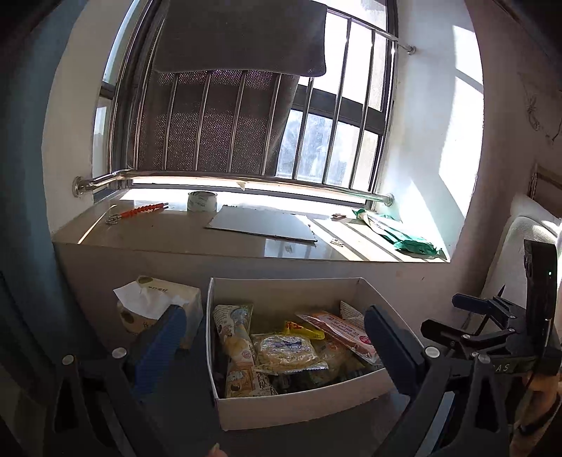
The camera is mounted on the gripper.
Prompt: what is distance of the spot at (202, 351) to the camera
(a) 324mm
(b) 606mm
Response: (a)

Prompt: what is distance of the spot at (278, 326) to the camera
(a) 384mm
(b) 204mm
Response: (a)

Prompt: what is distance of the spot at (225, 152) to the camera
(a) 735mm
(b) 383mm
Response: (a)

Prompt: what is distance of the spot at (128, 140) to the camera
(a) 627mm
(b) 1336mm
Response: (a)

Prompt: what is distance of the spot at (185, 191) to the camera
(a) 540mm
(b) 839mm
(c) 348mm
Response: (b)

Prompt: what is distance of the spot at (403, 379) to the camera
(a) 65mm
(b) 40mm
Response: (a)

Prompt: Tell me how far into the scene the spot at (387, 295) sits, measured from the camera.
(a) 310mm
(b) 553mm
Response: (b)

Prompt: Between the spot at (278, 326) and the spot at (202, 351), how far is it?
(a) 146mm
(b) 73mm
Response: (a)

